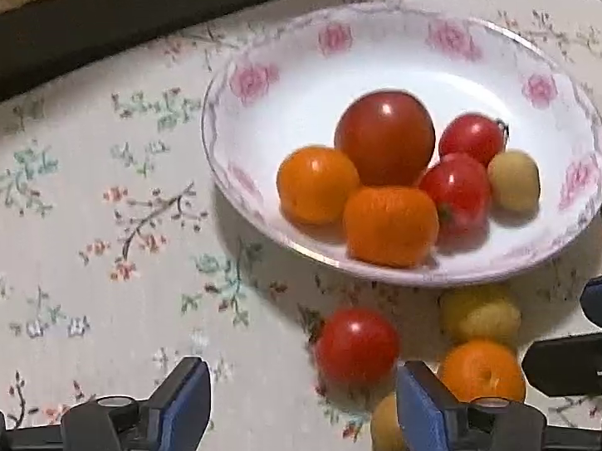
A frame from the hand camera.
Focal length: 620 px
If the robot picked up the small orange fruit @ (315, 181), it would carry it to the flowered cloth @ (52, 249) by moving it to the left in the frame.
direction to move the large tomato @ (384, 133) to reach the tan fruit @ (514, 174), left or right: right
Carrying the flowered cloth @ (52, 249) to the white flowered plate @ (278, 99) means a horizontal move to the right in the frame.
